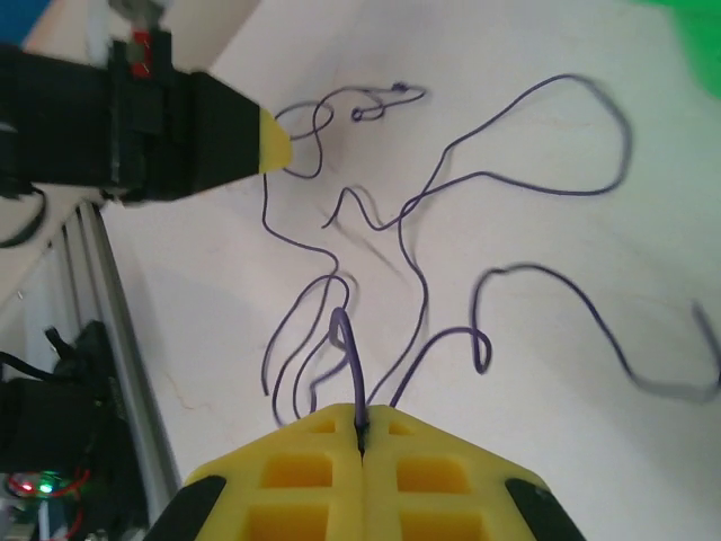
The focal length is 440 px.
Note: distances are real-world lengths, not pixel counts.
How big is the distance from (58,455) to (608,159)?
38.1 cm

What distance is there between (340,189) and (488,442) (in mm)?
176

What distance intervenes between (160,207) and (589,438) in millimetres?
398

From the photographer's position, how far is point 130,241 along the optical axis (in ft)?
1.419

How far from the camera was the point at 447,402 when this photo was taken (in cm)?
20.1

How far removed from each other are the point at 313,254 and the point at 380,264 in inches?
2.08

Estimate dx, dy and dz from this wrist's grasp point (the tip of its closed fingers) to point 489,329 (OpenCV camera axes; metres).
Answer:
(0.058, -0.007, 0.108)

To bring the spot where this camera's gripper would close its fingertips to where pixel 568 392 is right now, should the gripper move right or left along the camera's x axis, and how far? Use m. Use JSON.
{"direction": "right", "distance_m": 0.082}

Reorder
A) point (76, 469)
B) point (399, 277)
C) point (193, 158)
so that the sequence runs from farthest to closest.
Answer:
1. point (76, 469)
2. point (399, 277)
3. point (193, 158)

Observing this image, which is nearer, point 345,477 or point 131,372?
point 345,477

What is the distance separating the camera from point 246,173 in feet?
0.746

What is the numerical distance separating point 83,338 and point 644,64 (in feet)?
1.486

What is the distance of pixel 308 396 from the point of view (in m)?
0.245

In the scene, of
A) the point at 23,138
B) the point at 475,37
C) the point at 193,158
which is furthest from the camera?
the point at 475,37

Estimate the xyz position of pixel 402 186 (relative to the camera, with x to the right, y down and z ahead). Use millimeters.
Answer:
(26, -50, 262)

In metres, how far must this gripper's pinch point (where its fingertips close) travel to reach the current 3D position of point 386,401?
0.128

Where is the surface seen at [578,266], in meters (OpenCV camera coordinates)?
(0.095, -0.002, 0.190)

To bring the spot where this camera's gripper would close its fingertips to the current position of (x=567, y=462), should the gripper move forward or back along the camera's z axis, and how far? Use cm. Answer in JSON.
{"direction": "forward", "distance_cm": 7.3}

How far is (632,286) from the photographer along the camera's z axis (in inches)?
6.91

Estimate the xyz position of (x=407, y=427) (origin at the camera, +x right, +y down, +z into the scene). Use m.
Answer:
(0.009, 0.029, 0.080)

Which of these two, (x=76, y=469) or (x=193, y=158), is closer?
(x=193, y=158)

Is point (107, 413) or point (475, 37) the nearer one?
point (475, 37)

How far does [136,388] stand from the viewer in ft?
1.109

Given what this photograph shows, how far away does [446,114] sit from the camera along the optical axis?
0.861 feet

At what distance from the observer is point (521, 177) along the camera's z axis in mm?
220

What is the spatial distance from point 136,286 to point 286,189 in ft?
0.586

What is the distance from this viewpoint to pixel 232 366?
0.945ft
